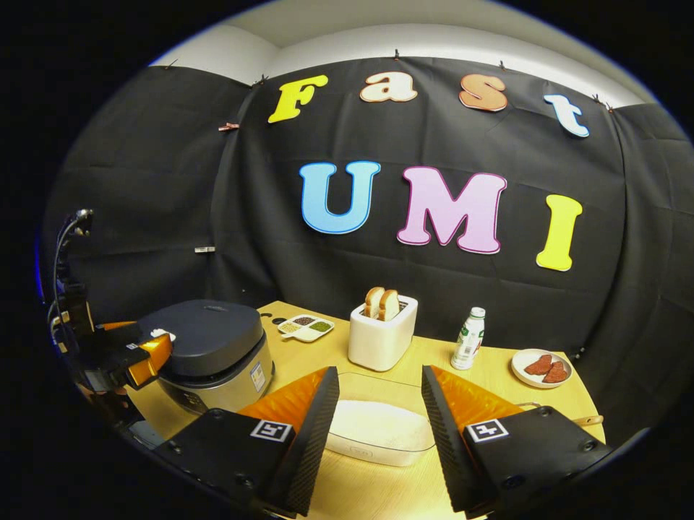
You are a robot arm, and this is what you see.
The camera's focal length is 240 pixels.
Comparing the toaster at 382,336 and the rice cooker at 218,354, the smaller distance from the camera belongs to the rice cooker.
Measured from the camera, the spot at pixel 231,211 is 928mm away.
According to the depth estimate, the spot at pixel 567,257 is 584mm from the camera.
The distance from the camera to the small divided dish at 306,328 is 730mm.
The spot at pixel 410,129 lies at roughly 738mm from the camera.
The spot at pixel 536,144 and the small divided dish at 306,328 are 1172mm apart.
